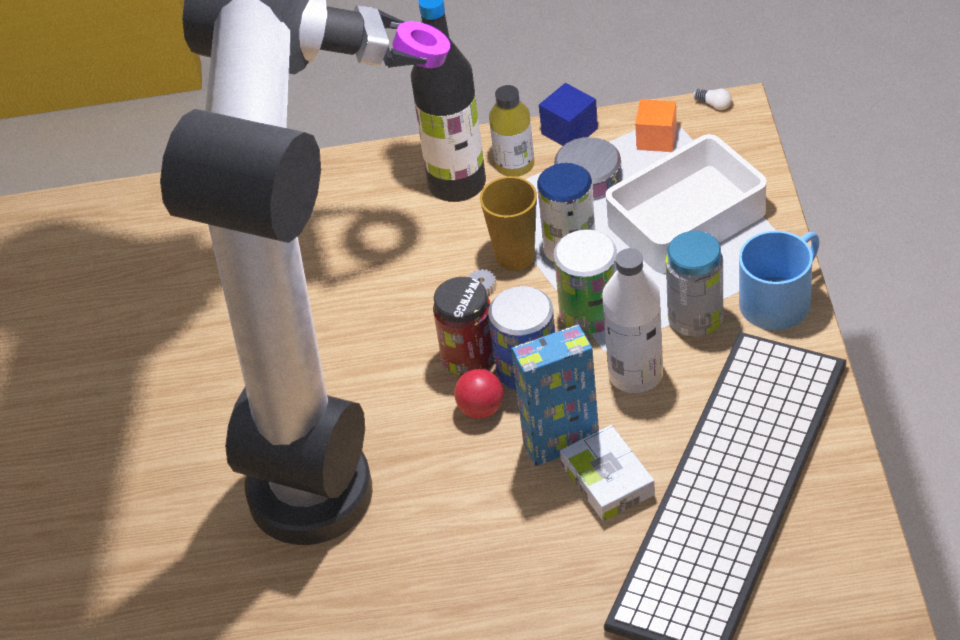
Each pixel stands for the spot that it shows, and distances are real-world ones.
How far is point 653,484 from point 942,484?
1102 mm

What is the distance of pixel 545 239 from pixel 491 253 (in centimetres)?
8.2

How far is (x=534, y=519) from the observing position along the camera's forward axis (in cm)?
226.3

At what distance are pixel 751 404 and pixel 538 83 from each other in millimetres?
1698

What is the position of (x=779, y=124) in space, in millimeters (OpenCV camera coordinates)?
(556, -363, 3780)

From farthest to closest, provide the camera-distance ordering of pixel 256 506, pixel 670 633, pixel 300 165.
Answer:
pixel 256 506 → pixel 670 633 → pixel 300 165

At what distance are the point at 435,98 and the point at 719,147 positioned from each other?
14.50 inches

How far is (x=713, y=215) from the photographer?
2470 mm

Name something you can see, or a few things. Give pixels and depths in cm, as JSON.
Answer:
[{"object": "block", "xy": [568, 115], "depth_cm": 261.1}, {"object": "ball", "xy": [478, 393], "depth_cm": 232.4}]

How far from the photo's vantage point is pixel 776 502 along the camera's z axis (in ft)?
7.305

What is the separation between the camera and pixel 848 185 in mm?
3661

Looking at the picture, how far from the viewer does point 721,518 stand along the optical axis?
87.38 inches

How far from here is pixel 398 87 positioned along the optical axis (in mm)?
3946

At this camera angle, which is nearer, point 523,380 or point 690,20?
point 523,380

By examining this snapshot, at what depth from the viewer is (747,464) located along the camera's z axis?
2.264 metres

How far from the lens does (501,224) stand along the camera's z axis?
2.440 metres

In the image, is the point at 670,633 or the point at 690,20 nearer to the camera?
the point at 670,633

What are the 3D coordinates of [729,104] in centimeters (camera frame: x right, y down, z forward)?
(32.5, -28.1, 265.6)
